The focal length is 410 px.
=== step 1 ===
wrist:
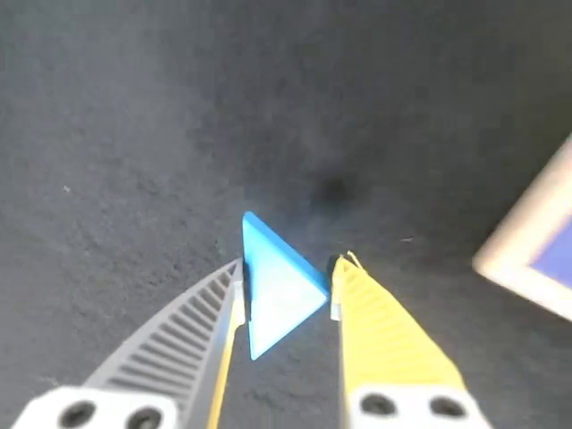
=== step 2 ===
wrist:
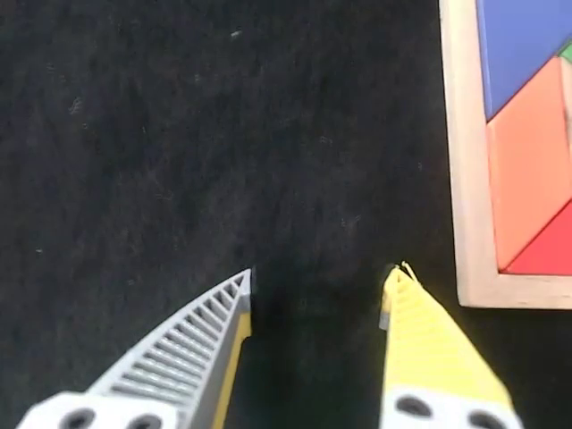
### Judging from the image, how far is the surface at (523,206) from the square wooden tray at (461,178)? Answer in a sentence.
Going straight from the surface at (523,206) to the square wooden tray at (461,178) covers 2.1 cm.

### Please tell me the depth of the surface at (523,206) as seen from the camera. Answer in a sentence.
The surface at (523,206) lies at roughly 13.6 cm from the camera.

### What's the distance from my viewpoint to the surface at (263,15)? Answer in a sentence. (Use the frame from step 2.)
The camera's distance to the surface at (263,15) comes out to 15.5 cm.

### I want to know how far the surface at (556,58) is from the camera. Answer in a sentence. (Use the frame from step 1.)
The surface at (556,58) has a depth from the camera of 11.5 cm.

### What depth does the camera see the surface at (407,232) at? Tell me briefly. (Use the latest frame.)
The depth of the surface at (407,232) is 14.1 cm.

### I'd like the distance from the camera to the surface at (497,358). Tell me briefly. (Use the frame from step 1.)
The surface at (497,358) is at a depth of 15.8 cm.

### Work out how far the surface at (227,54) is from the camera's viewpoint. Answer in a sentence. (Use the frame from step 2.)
In camera coordinates, the surface at (227,54) has a depth of 15.3 cm.

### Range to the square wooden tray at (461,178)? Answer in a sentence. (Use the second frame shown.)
From the lens, the square wooden tray at (461,178) is about 14.0 cm away.

